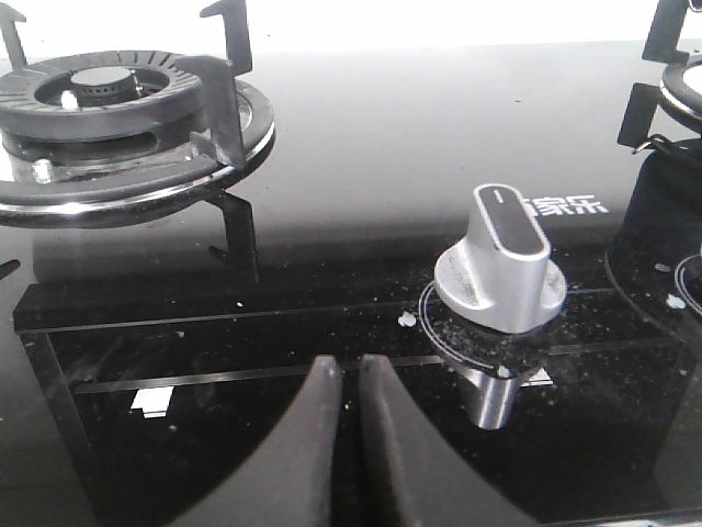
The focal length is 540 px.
How far apart are point (362, 457) and the empty burner near (105, 110) in real space, point to point, in cm? Number only. 25.4
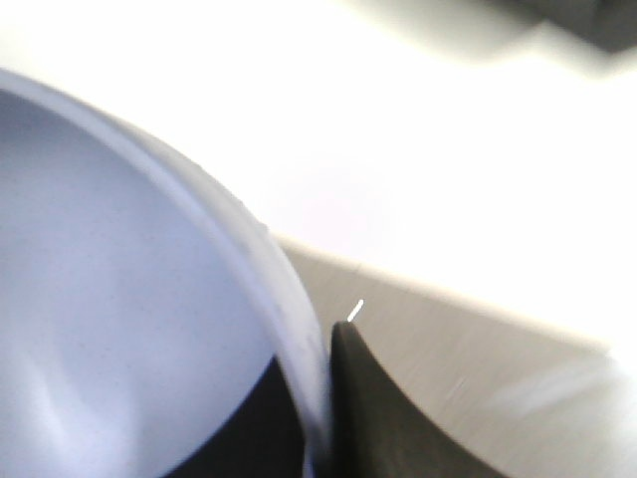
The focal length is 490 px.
How far apart are the bowl near (99, 299) and point (64, 441) in real space, point to point, in cm? Number only. 4.4
